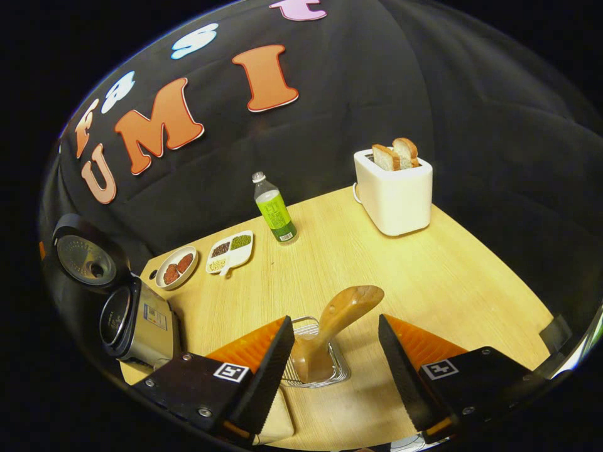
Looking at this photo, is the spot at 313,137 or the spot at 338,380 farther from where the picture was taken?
spot at 313,137
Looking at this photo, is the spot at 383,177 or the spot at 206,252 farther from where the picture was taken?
spot at 206,252
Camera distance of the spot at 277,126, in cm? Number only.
56.0
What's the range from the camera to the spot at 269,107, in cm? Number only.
51.5
